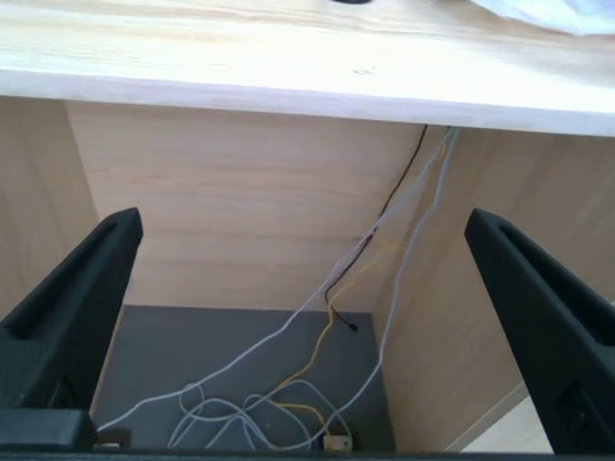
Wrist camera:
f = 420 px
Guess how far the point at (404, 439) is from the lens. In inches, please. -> approx. 40.5 inches
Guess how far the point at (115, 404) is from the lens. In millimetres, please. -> approx. 1011 millimetres
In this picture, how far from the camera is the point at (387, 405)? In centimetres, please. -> approx. 112.7 centimetres
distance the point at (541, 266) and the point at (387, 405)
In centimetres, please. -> approx. 112.5 centimetres
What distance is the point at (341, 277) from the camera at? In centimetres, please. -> approx. 117.1 centimetres
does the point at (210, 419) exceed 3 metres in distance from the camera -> no
